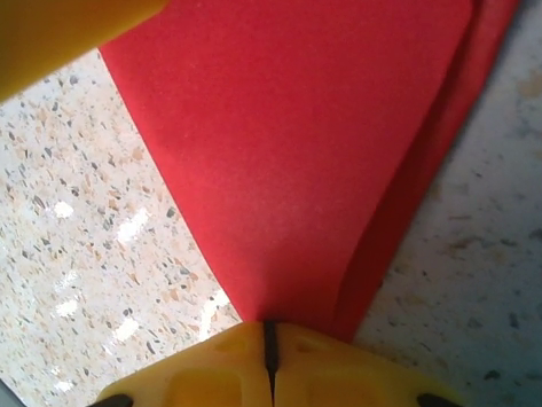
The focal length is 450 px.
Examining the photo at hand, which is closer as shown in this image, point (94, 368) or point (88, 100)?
point (88, 100)

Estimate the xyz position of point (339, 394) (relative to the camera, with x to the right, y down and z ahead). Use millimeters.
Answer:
(11, 30, 71)

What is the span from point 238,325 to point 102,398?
3.1 cm

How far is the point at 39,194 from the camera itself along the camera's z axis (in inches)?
4.94

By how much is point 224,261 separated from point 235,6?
0.049 meters

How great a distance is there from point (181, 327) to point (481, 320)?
71 mm

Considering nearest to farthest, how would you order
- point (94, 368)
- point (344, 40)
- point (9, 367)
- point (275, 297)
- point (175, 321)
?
point (344, 40), point (275, 297), point (175, 321), point (94, 368), point (9, 367)

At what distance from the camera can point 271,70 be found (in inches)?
2.68

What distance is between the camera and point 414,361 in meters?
0.078

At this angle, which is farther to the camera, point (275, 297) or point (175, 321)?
point (175, 321)

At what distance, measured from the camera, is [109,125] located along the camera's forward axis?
9.7 centimetres

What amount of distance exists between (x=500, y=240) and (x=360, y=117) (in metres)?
0.026

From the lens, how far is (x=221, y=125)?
3.05 inches

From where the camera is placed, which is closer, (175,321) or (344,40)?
(344,40)

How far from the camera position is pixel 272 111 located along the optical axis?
71 millimetres

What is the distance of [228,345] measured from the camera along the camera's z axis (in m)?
0.079

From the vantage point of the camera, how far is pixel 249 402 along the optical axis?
6.2 cm

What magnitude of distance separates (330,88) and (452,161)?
2.0cm

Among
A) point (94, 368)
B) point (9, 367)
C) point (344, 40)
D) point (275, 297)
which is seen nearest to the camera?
point (344, 40)

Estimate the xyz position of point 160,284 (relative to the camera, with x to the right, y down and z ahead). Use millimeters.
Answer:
(-27, 20, 110)

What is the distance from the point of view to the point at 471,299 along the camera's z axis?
6.8 cm

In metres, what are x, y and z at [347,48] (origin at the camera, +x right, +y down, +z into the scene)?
(0.010, -0.021, 0.060)
